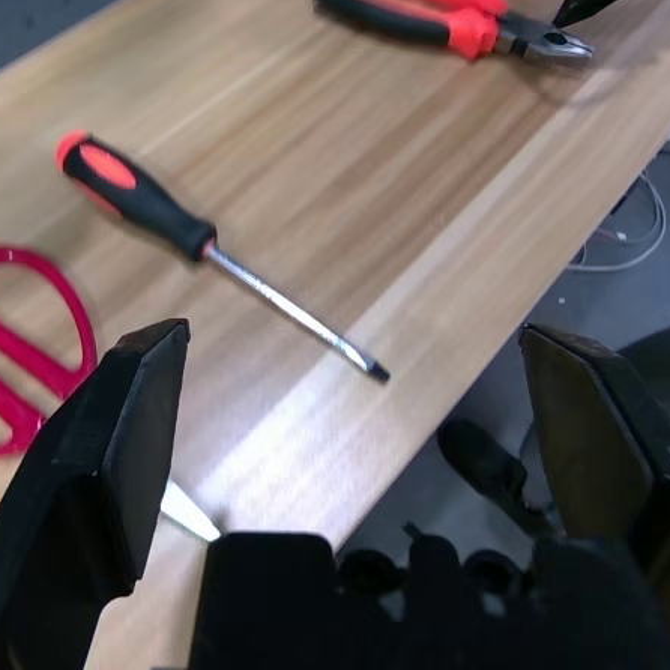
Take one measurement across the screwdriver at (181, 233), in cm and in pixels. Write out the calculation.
Real size ~ 17.8 cm
Endpoints: (60, 142), (378, 381)
Size in the image = sqrt((378 - 60)**2 + (381 - 142)**2) = 398 px
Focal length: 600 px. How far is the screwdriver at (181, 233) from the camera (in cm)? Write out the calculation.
Depth = focal length * real size / size in the image = 600 * 17.8 / 398 = 26.8 cm
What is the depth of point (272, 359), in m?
0.244
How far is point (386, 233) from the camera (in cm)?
27.5
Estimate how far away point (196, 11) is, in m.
0.339
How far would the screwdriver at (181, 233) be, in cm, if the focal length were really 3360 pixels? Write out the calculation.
Depth = focal length * real size / size in the image = 3360 * 17.8 / 398 = 150.3 cm
